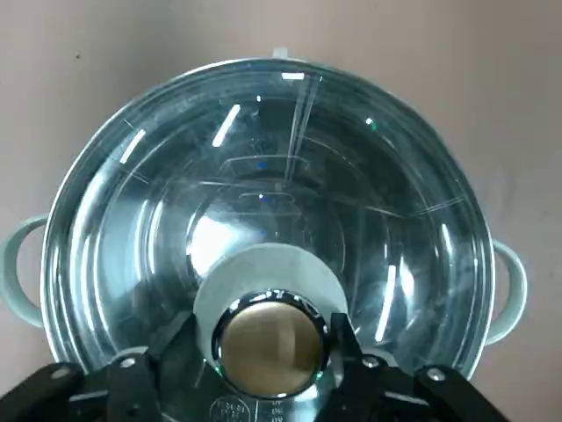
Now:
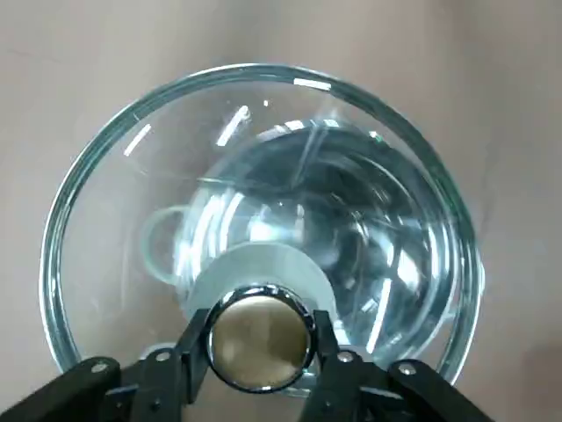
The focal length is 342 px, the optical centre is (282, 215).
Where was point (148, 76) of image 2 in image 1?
[42, 39]
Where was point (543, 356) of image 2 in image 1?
out of view
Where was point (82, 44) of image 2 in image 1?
out of view
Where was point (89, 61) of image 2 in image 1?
out of view
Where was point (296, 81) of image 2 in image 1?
moved
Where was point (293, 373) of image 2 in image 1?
moved
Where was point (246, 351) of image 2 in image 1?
moved
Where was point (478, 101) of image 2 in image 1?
[487, 43]
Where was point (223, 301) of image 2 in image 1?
moved
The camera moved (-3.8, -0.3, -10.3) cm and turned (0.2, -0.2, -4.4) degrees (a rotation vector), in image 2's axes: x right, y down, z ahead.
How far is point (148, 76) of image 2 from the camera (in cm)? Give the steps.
In image 1: (42, 39)
Lens distortion: small
Without the rotation = (42, 39) rotated by (-0.2, 0.2, 4.4) degrees = (58, 23)
Disparity in x = 58 - 148 = -90 px
Pixels from centre = 58 - 282 = -224 px
Depth = (focal length * move right - pixels from centre * move ahead) / disparity = (342 * (-3.8) - (-224) * (-10.3)) / (-90) = (-1299.6 - 2307.2) / (-90) = -3606.8 / (-90) = 40.1 cm
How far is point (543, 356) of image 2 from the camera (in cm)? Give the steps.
In image 1: out of view, so can't triangulate
Estimated depth: about 44.7 cm
